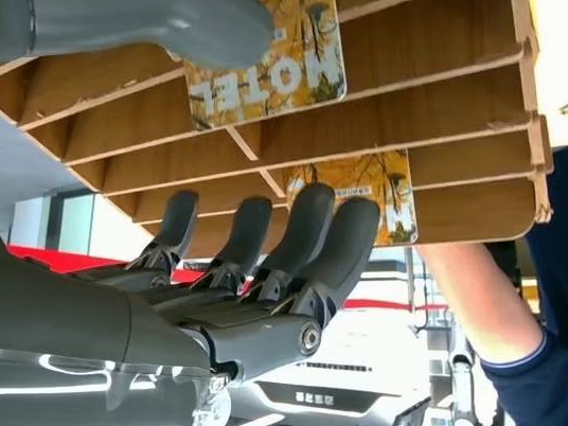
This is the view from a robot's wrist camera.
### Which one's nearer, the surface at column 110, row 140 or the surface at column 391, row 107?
surface at column 391, row 107

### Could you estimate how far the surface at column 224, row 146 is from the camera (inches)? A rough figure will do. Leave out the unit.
8

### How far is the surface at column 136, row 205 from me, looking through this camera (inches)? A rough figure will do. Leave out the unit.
10

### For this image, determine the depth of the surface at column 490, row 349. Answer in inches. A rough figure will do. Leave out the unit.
24

